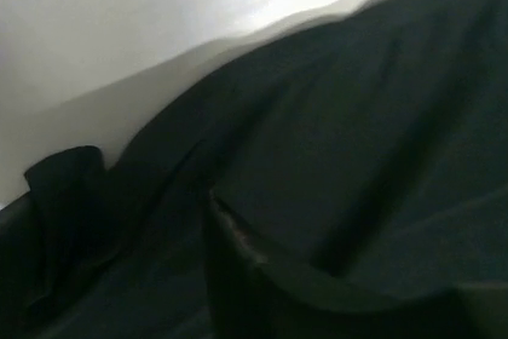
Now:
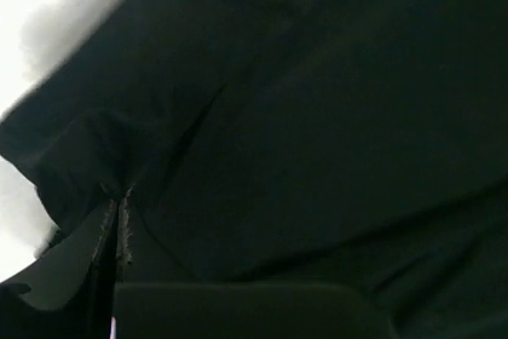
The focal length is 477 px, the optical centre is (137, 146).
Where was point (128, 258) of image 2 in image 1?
on the gripper
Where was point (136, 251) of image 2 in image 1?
on the gripper
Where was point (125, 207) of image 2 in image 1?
on the gripper
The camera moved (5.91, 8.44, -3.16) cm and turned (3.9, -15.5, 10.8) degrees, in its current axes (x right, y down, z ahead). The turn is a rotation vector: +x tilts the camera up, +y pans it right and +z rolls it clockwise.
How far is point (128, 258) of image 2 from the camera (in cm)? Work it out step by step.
Match in image 1: it moves with the camera, so can't triangulate
Depth by eye: about 9.1 cm
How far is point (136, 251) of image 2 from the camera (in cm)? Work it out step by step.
Match in image 1: it moves with the camera, so can't triangulate
Depth by eye: about 9.5 cm
